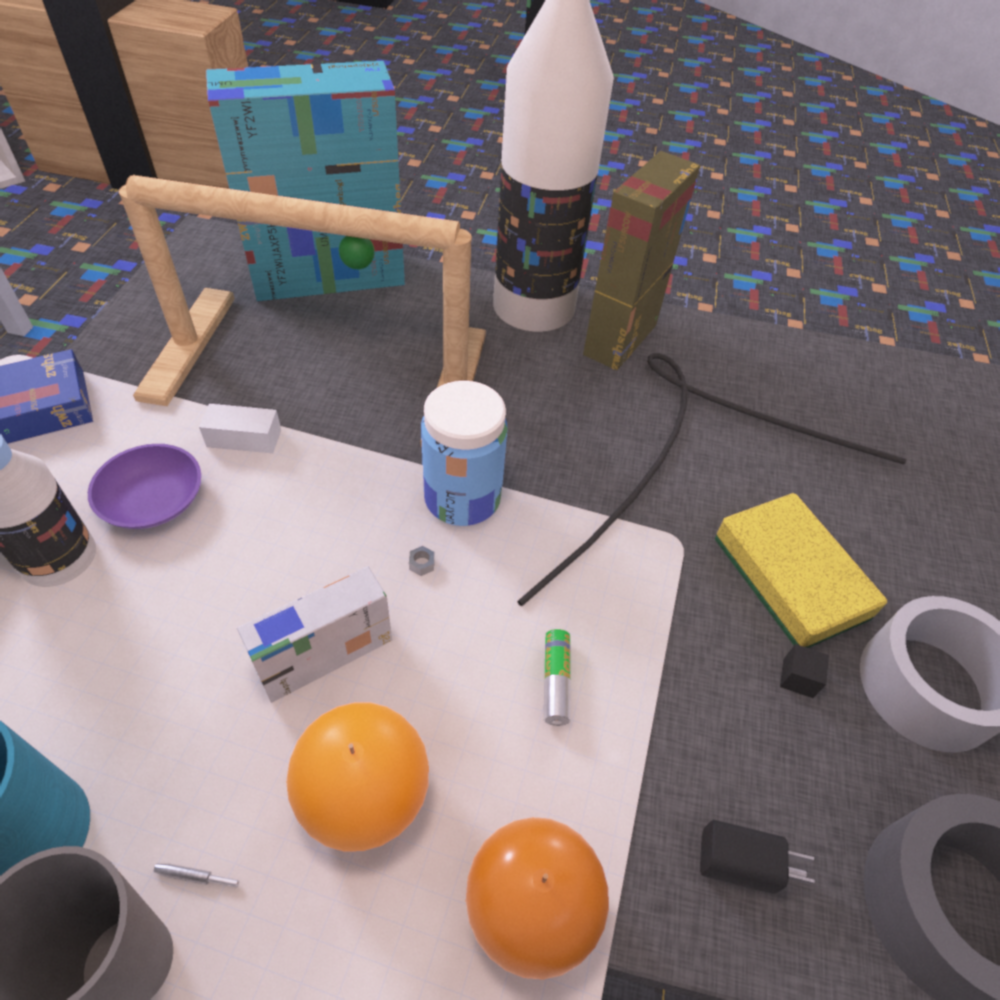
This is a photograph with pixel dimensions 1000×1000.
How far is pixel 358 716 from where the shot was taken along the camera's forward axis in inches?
17.07

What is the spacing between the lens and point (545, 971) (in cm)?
38.0

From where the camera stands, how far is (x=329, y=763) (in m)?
0.412

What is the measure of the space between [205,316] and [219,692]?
396 mm

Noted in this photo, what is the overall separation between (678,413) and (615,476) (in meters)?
0.100

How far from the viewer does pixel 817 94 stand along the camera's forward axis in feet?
8.405

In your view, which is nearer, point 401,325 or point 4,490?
point 4,490

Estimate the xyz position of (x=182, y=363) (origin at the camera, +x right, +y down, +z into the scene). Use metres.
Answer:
(-0.294, -0.127, 0.692)

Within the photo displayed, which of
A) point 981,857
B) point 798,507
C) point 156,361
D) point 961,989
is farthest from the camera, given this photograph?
point 156,361

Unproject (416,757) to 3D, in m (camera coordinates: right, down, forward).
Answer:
(-0.048, 0.149, 0.432)

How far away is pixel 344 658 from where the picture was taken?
20.52 inches

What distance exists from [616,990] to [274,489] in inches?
30.09

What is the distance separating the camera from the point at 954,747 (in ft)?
1.672

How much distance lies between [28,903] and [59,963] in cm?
5.4

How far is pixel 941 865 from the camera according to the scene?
1.544 feet

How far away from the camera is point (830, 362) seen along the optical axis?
76.6 centimetres

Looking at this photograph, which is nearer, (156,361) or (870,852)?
(870,852)
